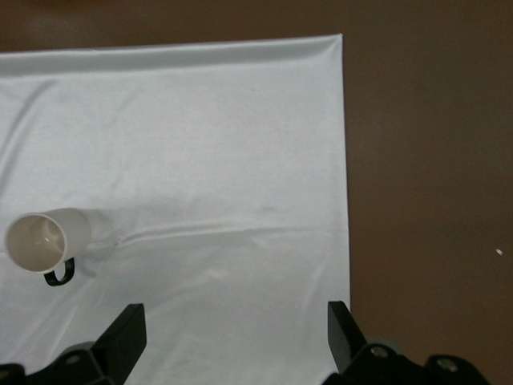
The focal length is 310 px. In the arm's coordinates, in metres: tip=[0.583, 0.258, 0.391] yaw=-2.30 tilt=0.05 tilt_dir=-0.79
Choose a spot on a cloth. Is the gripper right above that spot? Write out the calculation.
Cloth: at (233, 144)
Going straight down, the gripper lands at: (249, 211)
Error right in the picture: about -0.027 m
Error up in the picture: about 0.120 m
Picture right, in the arm's axes = (cos(yaw), sin(yaw)) = (cos(-2.30), sin(-2.30)) = (-0.666, -0.746)
Picture up, in the arm's axes = (-sin(yaw), cos(yaw)) = (0.746, -0.666)
Move = error right * picture right + error up * picture up = -0.027 * (-0.666, -0.746) + 0.120 * (0.746, -0.666) = (0.108, -0.060) m
Target = tip + move = (0.583, 0.258) + (0.108, -0.060) = (0.691, 0.198) m
Distance to move = sqrt(0.108^2 + (-0.060)^2) = 0.124 m
Lined up (within 0.02 m)? 0.124 >= 0.02, so no
